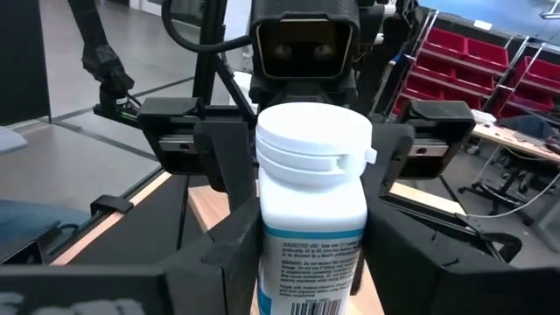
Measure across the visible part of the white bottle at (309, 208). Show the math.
Real size ≈ 3.3 cm
Edge pixels: (261, 208), (366, 208)
Size in pixels = 366 - 261 = 105 px
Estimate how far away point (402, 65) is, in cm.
374.9
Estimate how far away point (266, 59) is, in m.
0.153
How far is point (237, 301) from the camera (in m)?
0.071
